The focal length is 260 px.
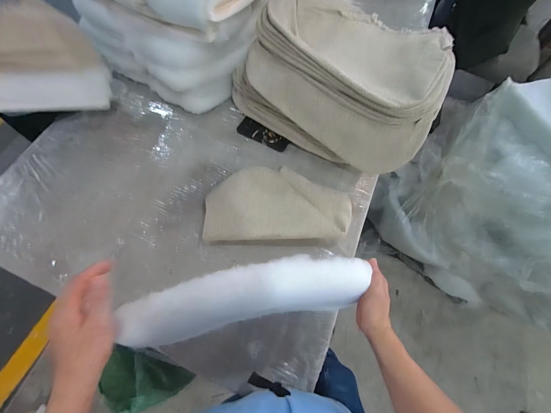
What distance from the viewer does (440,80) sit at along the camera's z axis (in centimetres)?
54.6

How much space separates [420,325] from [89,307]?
1391mm

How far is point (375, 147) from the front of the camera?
0.614 m

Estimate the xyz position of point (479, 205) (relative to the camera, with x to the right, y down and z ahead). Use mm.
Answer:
(794, -5, 1005)

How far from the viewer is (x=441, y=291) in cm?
125.9

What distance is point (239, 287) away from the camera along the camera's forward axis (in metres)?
0.413

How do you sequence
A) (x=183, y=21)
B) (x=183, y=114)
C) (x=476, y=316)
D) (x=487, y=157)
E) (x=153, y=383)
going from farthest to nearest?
(x=476, y=316), (x=487, y=157), (x=183, y=114), (x=153, y=383), (x=183, y=21)

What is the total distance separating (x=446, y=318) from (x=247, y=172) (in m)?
1.213

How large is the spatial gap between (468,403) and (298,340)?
1.110m

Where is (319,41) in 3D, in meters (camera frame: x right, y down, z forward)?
(0.109, -0.406, 0.634)

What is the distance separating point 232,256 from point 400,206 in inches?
36.69

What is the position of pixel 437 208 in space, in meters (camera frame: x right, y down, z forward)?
(0.703, 0.008, 1.118)

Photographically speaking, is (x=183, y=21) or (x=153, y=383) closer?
(x=183, y=21)

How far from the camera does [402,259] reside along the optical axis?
135.5 centimetres

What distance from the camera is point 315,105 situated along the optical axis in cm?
61.5

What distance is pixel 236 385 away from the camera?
53.9cm

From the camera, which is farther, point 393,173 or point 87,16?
point 393,173

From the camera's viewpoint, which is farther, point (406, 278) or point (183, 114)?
point (406, 278)

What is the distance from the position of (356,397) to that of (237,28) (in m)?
0.935

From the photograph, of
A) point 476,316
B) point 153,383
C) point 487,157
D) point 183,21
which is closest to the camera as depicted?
point 183,21

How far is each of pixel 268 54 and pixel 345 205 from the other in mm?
413

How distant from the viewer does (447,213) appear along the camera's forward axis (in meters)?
1.091

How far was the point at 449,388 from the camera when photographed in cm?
113.9
